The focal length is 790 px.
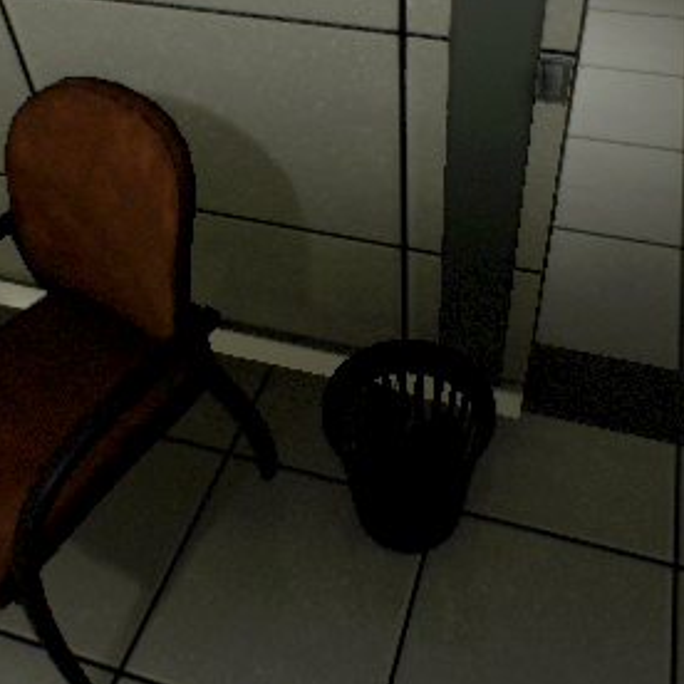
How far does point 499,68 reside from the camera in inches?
49.5

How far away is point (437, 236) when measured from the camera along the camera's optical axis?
1.60 meters

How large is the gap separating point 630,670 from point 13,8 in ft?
5.68

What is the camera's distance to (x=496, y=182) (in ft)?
4.70

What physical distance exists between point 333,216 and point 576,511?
0.83m

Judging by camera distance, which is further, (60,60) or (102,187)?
(60,60)

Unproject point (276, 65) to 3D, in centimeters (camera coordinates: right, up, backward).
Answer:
(-12, 51, -141)

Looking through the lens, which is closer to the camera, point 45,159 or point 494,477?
point 45,159

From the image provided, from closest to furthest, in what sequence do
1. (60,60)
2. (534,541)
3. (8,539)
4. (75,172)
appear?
(8,539), (75,172), (60,60), (534,541)

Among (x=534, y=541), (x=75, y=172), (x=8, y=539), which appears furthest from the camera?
(x=534, y=541)

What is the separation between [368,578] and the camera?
5.58ft

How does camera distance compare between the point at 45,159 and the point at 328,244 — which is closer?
the point at 45,159

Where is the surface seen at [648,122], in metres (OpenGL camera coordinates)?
(1.09, 0.79, -2.70)

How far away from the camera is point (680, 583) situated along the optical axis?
1.65m

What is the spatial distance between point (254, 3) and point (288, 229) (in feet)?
1.71

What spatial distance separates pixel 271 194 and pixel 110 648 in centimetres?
95

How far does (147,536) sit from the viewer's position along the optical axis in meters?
1.80

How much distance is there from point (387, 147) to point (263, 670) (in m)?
1.02

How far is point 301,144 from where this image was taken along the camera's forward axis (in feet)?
5.04

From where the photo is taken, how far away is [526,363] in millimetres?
1801

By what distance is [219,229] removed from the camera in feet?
5.89

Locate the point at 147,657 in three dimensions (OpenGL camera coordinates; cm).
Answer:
(-37, -59, -163)

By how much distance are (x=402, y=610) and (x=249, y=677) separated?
0.32 meters
